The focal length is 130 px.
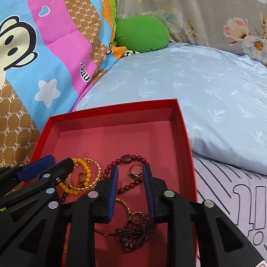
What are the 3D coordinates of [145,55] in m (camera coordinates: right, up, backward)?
(0.060, 0.374, -0.559)

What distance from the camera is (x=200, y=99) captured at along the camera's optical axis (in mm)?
261

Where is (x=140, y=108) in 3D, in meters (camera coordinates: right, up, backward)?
(0.011, 0.039, -0.205)

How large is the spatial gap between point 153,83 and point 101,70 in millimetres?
206

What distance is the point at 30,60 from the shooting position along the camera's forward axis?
0.645 feet

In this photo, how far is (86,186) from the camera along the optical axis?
17.4 cm

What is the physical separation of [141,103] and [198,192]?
16.0cm

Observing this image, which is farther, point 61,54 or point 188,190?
point 61,54

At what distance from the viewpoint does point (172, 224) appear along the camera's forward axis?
0.164 feet

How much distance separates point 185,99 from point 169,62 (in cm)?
27.8

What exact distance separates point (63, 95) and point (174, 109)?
0.803 feet

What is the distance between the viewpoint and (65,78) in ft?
0.869

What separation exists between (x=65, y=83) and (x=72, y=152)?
0.170 m

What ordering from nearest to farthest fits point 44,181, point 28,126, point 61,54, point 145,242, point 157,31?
point 44,181
point 145,242
point 28,126
point 61,54
point 157,31

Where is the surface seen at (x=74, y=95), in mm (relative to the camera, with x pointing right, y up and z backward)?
(-149, 97, -300)

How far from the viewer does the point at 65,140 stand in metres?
0.242

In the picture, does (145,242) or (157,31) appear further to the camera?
(157,31)

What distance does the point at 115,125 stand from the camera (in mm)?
238

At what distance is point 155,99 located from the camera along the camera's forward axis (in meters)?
0.274

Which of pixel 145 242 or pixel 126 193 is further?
pixel 126 193

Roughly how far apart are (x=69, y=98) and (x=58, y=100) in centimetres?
3.5

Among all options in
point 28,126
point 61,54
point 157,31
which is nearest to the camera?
point 28,126

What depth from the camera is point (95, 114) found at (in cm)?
21.8
